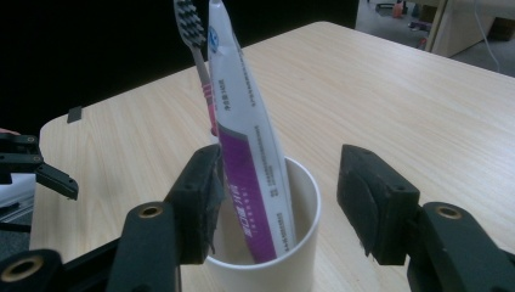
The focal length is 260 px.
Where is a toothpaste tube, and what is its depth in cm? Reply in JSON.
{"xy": [254, 163], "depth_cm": 15.1}
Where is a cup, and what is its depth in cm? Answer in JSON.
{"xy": [281, 275], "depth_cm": 12.6}
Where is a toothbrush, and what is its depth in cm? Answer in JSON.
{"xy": [186, 17], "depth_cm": 14.8}
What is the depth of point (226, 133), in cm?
14.5
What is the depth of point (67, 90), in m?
0.605
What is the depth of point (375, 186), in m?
0.077
